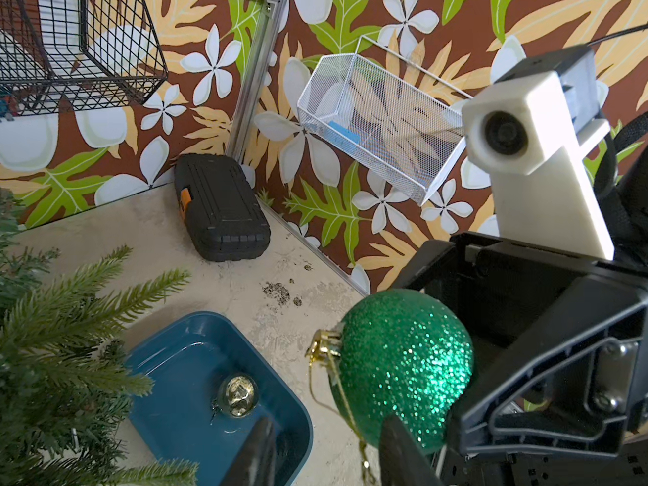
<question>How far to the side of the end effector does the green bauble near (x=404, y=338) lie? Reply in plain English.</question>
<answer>The side-to-side move that centers the gripper on the green bauble near (x=404, y=338) is 2.6 cm to the right.</answer>
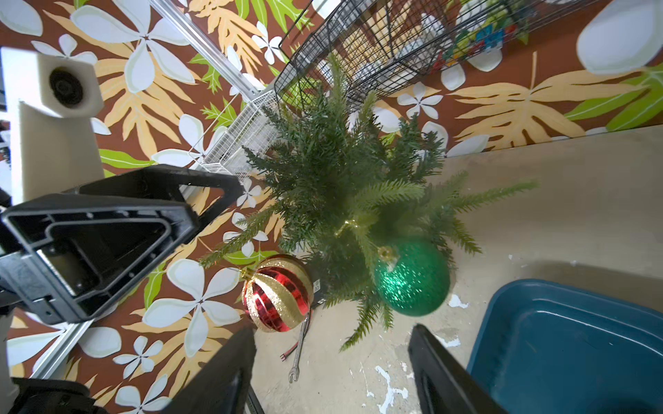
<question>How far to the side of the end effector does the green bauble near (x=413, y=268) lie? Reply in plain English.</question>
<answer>The side-to-side move that centers the gripper on the green bauble near (x=413, y=268) is 5.8 cm to the right.</answer>
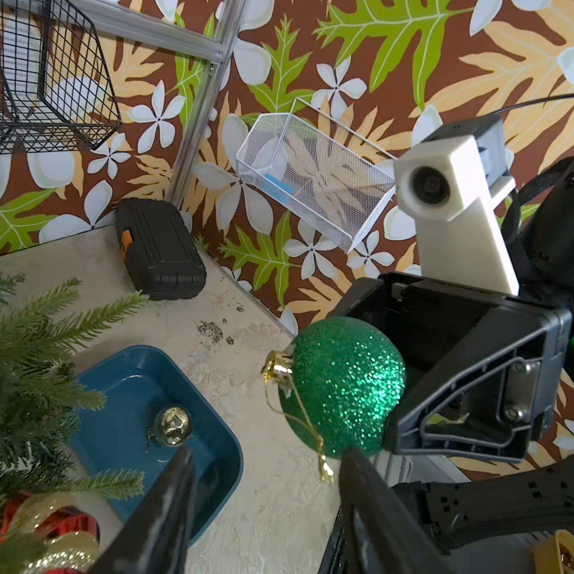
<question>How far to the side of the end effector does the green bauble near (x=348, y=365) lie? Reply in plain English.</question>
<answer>The side-to-side move that centers the gripper on the green bauble near (x=348, y=365) is 3.1 cm to the right.</answer>
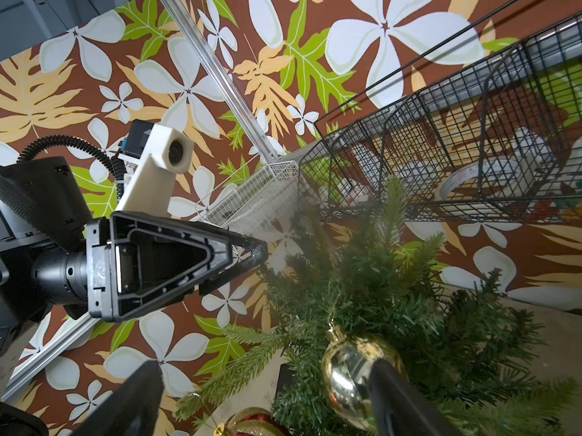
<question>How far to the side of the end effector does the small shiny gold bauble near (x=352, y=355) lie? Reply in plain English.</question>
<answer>The side-to-side move that centers the gripper on the small shiny gold bauble near (x=352, y=355) is 5.8 cm to the right.</answer>
